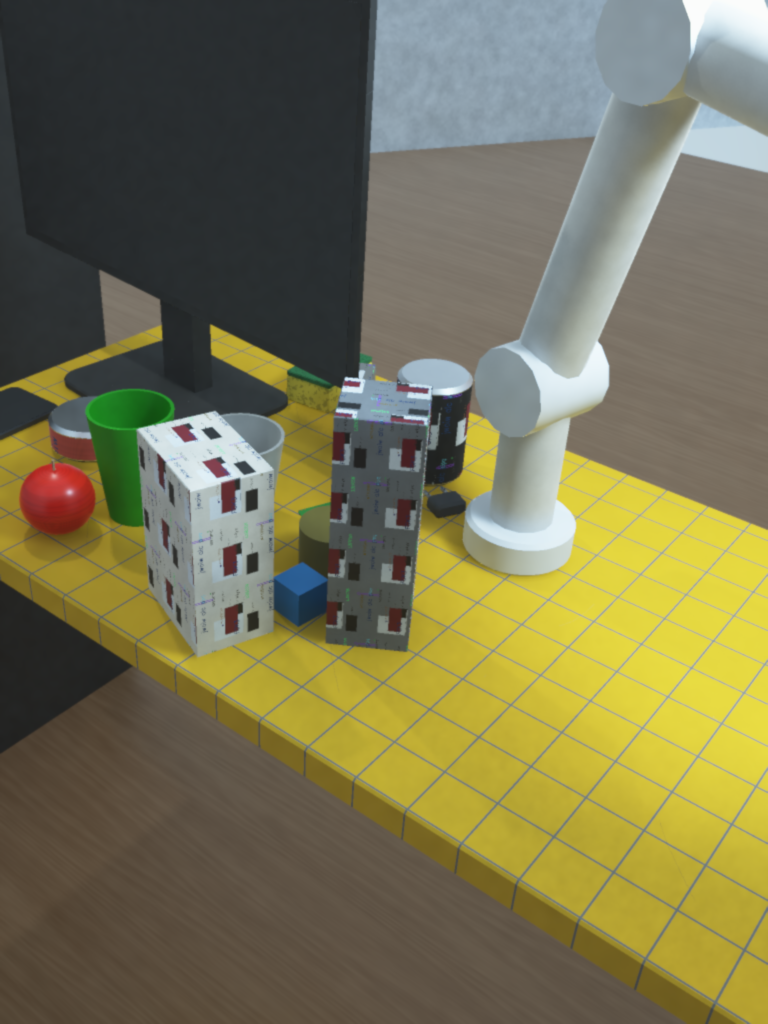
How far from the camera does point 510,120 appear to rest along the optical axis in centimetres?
510.1

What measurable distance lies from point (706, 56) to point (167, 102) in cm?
56.4

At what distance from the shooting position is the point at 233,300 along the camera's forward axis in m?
1.086

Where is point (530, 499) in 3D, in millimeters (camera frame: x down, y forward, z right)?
(-11, 954, 129)

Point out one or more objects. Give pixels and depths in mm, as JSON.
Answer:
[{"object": "box", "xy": [376, 511], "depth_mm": 810}]

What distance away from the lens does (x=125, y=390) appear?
3.277 feet

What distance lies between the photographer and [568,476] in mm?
1129

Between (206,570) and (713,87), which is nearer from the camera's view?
(713,87)

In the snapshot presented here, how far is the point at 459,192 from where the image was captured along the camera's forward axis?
4462 mm

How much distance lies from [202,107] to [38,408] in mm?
369

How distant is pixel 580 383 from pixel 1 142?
0.866 meters

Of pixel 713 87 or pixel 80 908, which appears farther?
pixel 80 908

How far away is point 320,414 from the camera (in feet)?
3.970

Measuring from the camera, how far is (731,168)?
500.7 centimetres

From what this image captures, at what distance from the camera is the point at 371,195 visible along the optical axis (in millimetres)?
4361

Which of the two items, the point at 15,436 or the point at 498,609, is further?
the point at 15,436

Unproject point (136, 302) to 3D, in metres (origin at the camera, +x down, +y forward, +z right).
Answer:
(-0.644, 3.338, -0.761)

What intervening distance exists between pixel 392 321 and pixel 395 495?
2.593 metres
